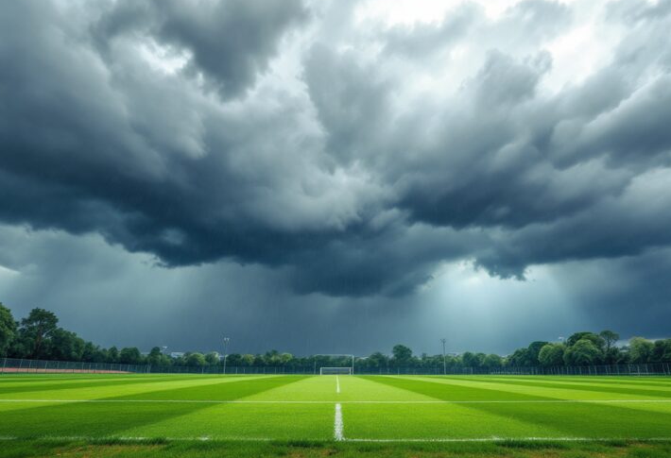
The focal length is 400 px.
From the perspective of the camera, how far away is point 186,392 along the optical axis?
75.6 feet

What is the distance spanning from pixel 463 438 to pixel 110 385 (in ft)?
97.5

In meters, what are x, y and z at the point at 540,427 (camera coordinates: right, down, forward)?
(5.44, 5.29, 10.63)

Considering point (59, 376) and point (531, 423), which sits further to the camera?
point (59, 376)

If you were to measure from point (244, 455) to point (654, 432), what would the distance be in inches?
396

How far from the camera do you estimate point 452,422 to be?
1118cm

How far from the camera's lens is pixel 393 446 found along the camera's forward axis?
792 centimetres

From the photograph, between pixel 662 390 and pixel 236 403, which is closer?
pixel 236 403

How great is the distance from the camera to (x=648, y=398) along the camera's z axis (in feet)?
64.6

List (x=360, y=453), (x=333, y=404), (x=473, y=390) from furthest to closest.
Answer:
(x=473, y=390), (x=333, y=404), (x=360, y=453)

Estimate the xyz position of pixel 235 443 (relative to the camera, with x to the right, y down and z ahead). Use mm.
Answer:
(-2018, 4342, 8035)

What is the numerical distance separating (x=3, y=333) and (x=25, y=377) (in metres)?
37.4

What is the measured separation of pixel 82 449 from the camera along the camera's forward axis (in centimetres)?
766

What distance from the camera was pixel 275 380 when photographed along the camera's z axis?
46.4 meters

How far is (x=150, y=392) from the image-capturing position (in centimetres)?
2305

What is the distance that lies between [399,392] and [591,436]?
15300 millimetres

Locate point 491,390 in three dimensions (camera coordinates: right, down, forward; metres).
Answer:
(10.31, 10.67, 26.29)

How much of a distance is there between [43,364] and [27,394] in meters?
72.8

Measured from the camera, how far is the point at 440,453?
24.4ft

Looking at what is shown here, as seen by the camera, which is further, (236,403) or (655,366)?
(655,366)

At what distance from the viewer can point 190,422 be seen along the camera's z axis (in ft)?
36.1

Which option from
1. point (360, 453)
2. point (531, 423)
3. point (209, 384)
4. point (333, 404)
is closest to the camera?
point (360, 453)

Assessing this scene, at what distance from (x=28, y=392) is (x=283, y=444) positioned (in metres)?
22.0
